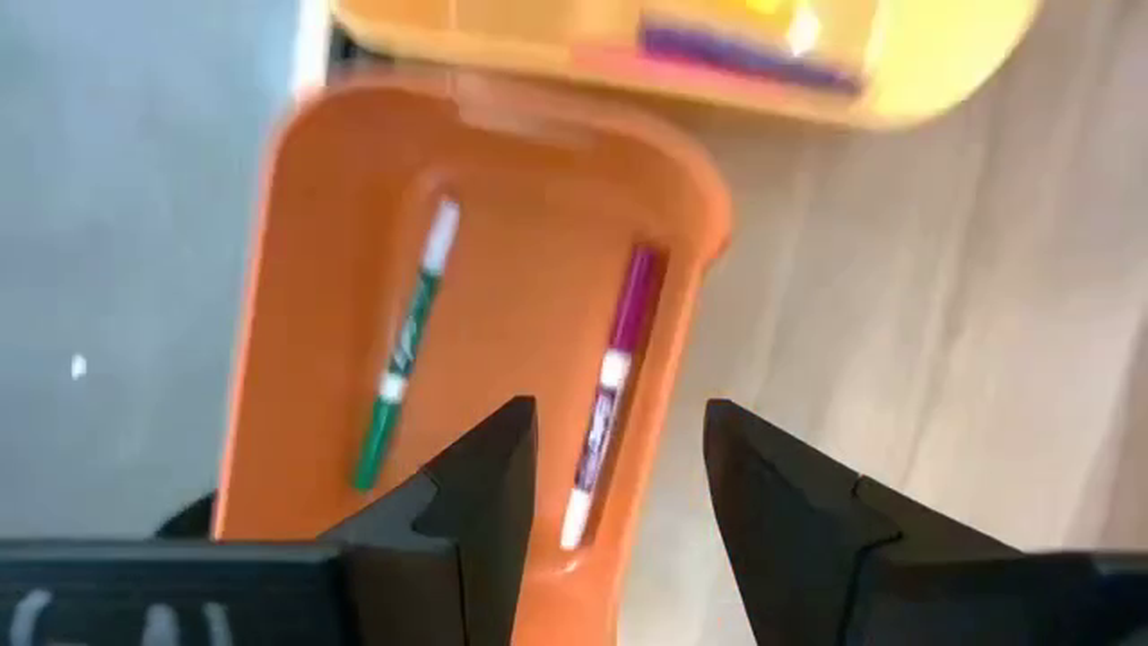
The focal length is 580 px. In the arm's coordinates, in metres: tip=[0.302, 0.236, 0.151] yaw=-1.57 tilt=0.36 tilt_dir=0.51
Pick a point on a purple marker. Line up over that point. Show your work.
Purple marker: at (610, 388)
Spot straight below the gripper: (657, 374)
Offset right in the image ≈ -0.022 m
Offset up in the image ≈ -0.010 m
Image right, in the arm's axes = (cos(yaw), sin(yaw)) = (cos(-1.57), sin(-1.57)) = (0.001, -1.000)
Image up, in the arm's axes = (-sin(yaw), cos(yaw)) = (1.000, 0.001)
Move = offset right × image right + offset up × image up = -0.022 × (0.001, -1.000) + (-0.010) × (1.000, 0.001) = (-0.010, 0.022) m
New position = tip + move = (0.302, 0.236) + (-0.010, 0.022) = (0.292, 0.258) m
Length of the move = √((-0.010)² + 0.022²) = 0.024 m
Already lined up (within 0.02 m)? 0.024 ≥ 0.02, so no
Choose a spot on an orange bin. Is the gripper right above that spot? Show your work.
Orange bin: at (321, 270)
Spot straight below the gripper: (657, 374)
Offset right in the image ≈ -0.121 m
Offset up in the image ≈ 0.037 m
Image right, in the arm's axes = (cos(yaw), sin(yaw)) = (cos(-1.57), sin(-1.57)) = (0.001, -1.000)
Image up, in the arm's axes = (-sin(yaw), cos(yaw)) = (1.000, 0.001)
Move = offset right × image right + offset up × image up = -0.121 × (0.001, -1.000) + 0.037 × (1.000, 0.001) = (0.037, 0.121) m
New position = tip + move = (0.302, 0.236) + (0.037, 0.121) = (0.339, 0.357) m
Length of the move = √(0.037² + 0.121²) = 0.127 m
Lined up (within 0.02 m)? 0.127 ≥ 0.02, so no
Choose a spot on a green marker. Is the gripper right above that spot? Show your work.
Green marker: at (402, 350)
Spot straight below the gripper: (657, 374)
Offset right in the image ≈ -0.111 m
Offset up in the image ≈ 0.005 m
Image right, in the arm's axes = (cos(yaw), sin(yaw)) = (cos(-1.57), sin(-1.57)) = (0.001, -1.000)
Image up, in the arm's axes = (-sin(yaw), cos(yaw)) = (1.000, 0.001)
Move = offset right × image right + offset up × image up = -0.111 × (0.001, -1.000) + 0.005 × (1.000, 0.001) = (0.005, 0.111) m
New position = tip + move = (0.302, 0.236) + (0.005, 0.111) = (0.307, 0.347) m
Length of the move = √(0.005² + 0.111²) = 0.111 m
Lined up (within 0.02 m)? 0.111 ≥ 0.02, so no
